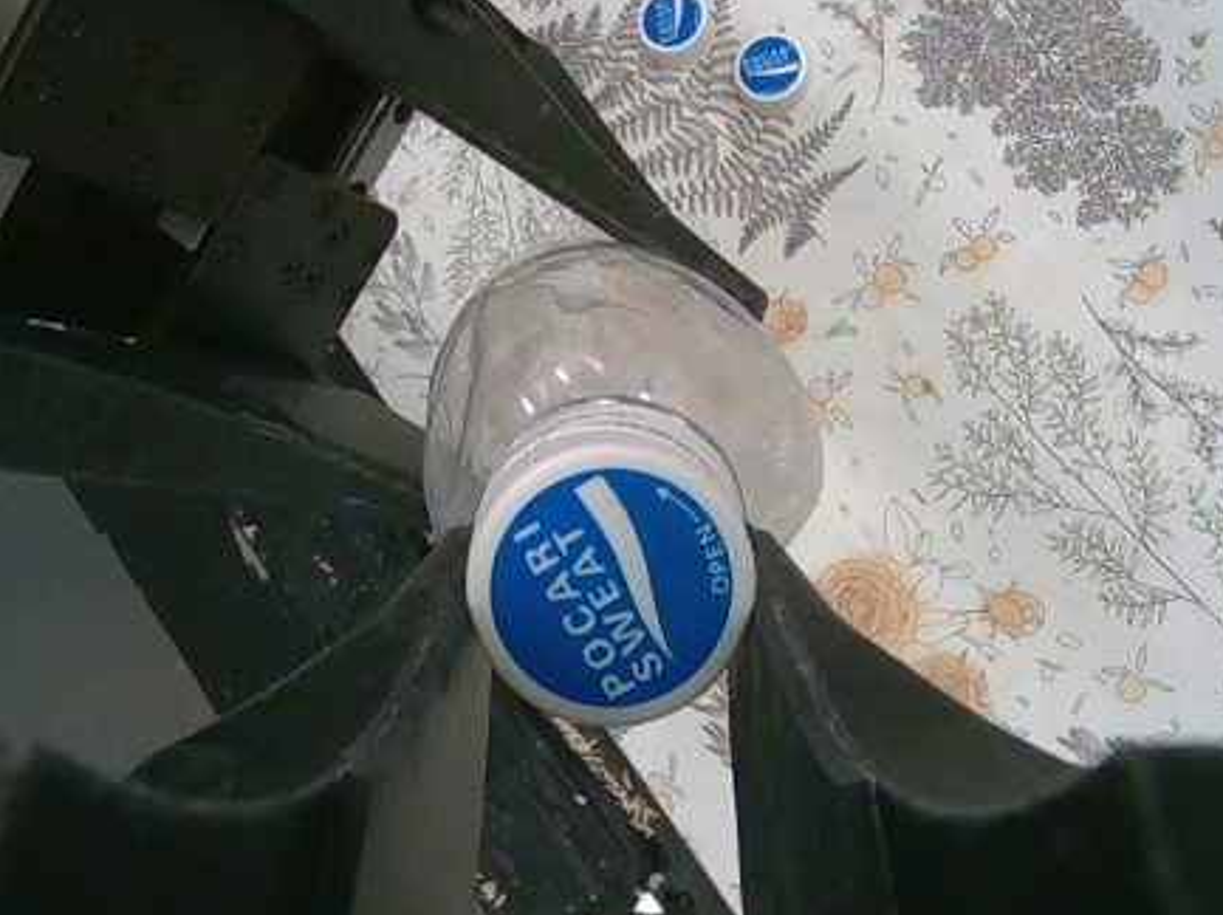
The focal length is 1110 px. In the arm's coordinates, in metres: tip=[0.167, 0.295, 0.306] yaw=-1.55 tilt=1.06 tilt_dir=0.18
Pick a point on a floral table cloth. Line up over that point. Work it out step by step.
Floral table cloth: pixel (1131, 230)
Where the gripper would land: (617, 553)
Offset right in the picture ≈ 0.116 m
Offset up in the picture ≈ 0.128 m
Picture right, in the arm's axes = (cos(yaw), sin(yaw)) = (cos(-1.55), sin(-1.55)) = (0.021, -1.000)
Picture up, in the arm's axes = (-sin(yaw), cos(yaw)) = (1.000, 0.021)
Move = offset right × picture right + offset up × picture up = 0.116 × (0.021, -1.000) + 0.128 × (1.000, 0.021) = (0.130, -0.113) m
New position = tip + move = (0.167, 0.295) + (0.130, -0.113) = (0.297, 0.182) m
Distance to move = √(0.130² + (-0.113)²) = 0.172 m
Lined up before moving (within 0.02 m)? 0.172 ≥ 0.02, so no
